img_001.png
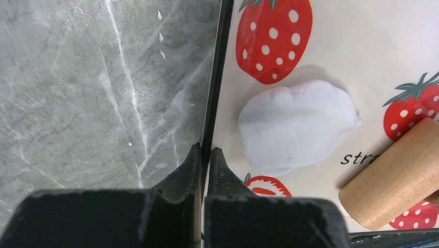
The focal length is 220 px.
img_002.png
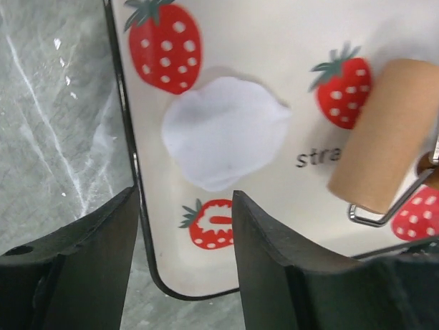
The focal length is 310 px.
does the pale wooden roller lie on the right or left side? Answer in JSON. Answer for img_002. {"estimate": "right"}
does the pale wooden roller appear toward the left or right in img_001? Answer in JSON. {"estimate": "right"}
